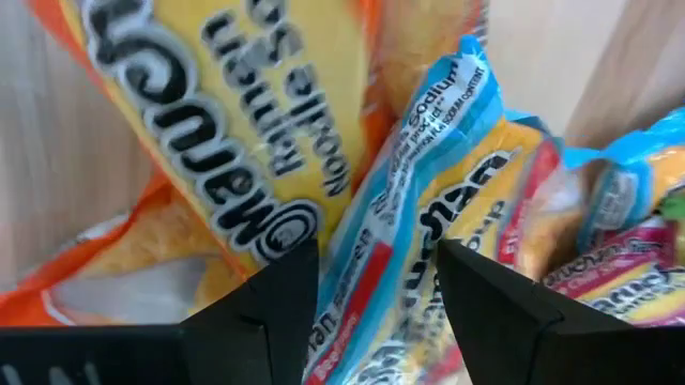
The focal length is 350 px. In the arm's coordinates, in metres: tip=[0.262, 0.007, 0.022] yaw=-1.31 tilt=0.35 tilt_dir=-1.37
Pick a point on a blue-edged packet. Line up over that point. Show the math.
Blue-edged packet: at (417, 215)
Going straight down, the gripper lands at: (377, 256)
Offset right in the image ≈ 0.008 m
Offset up in the image ≈ 0.017 m
Image right, in the arm's axes = (cos(yaw), sin(yaw)) = (cos(-1.31), sin(-1.31)) = (0.258, -0.966)
Image up, in the arm's axes = (-sin(yaw), cos(yaw)) = (0.966, 0.258)
Move = offset right × image right + offset up × image up = 0.008 × (0.258, -0.966) + 0.017 × (0.966, 0.258) = (0.018, -0.003) m
Goal = tip + move = (0.262, 0.007) + (0.018, -0.003) = (0.280, 0.004) m
Length of the move = √(0.018² + (-0.003)²) = 0.018 m
Already lined up (within 0.02 m)? 0.018 < 0.02, so yes
